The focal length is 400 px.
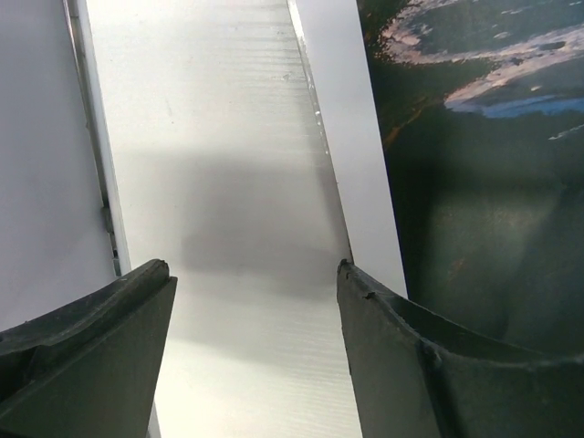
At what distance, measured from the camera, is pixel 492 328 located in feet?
0.474

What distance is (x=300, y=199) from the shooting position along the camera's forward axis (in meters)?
0.146

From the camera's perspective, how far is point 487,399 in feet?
0.165

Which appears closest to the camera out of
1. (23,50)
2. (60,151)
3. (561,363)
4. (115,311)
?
(561,363)

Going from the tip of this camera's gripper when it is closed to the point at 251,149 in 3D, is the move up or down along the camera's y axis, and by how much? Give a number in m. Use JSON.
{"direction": "up", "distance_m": 0.044}

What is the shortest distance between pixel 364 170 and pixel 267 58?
0.160ft

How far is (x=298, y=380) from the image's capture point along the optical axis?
0.179 m

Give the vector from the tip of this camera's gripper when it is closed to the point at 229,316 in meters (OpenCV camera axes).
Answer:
(-0.013, 0.025, 0.026)

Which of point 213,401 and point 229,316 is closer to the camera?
point 229,316

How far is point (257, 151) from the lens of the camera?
0.143 m

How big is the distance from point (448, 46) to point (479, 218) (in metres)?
0.054

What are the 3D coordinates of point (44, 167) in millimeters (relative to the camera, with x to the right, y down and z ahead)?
(-113, -24, 173)

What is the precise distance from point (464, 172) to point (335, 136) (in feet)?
0.137

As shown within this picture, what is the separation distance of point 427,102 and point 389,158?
20 mm

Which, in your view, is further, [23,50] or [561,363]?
[23,50]

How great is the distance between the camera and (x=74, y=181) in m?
0.191

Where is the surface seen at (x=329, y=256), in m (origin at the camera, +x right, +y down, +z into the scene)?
(0.014, 0.014, 0.152)

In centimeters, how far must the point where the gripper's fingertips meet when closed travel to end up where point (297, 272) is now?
1.9

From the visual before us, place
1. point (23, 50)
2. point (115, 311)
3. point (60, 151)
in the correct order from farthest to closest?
point (60, 151)
point (23, 50)
point (115, 311)

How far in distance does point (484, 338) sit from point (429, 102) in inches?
2.80

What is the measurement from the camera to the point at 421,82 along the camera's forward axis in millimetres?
119

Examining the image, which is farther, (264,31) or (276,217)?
(276,217)

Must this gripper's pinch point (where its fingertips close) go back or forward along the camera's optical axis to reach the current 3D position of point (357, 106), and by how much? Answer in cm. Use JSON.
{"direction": "back", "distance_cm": 2.2}

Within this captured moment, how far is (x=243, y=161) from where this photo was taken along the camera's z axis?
14.5 centimetres

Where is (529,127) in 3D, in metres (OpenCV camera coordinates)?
(0.068, -0.026, 0.117)

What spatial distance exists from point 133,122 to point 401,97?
0.098m

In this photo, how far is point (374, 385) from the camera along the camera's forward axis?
0.316ft
